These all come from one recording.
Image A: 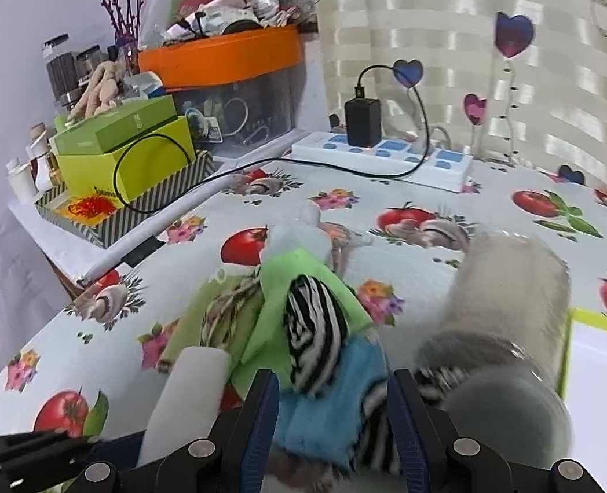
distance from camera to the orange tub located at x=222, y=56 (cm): 47
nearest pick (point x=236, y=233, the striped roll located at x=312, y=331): striped roll located at x=312, y=331
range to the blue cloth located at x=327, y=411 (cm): 19
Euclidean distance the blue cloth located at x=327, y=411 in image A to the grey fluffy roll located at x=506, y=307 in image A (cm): 12
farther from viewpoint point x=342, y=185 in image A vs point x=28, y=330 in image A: point x=28, y=330 in image A
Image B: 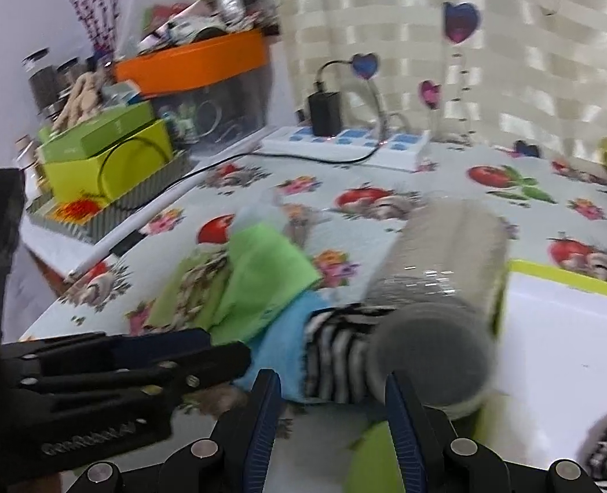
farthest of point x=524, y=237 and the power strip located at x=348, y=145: power strip located at x=348, y=145
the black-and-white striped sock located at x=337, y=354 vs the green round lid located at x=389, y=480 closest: green round lid
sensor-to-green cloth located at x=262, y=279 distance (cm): 28
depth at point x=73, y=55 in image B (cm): 83
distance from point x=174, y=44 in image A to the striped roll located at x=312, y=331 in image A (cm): 53
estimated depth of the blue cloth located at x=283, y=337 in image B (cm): 24
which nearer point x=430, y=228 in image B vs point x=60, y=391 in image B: point x=60, y=391 in image B
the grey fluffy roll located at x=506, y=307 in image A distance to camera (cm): 17
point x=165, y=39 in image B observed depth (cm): 49
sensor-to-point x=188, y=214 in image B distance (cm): 45
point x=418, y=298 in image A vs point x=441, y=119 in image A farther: point x=441, y=119 in image A
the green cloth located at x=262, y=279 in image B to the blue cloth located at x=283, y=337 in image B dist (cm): 6
